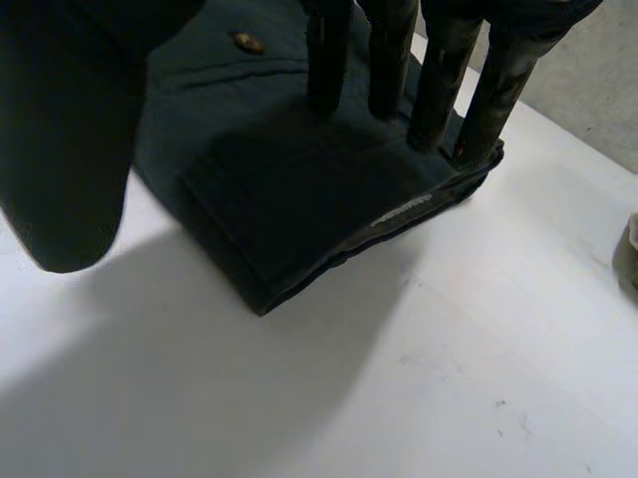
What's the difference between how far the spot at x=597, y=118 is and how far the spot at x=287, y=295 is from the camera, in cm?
41.6

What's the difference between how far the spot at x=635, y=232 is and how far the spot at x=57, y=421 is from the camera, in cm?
23.0

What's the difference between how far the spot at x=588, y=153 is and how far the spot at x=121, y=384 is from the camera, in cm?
43.3

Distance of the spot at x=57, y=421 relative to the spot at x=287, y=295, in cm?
8.0

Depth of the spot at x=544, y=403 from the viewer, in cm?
16.8

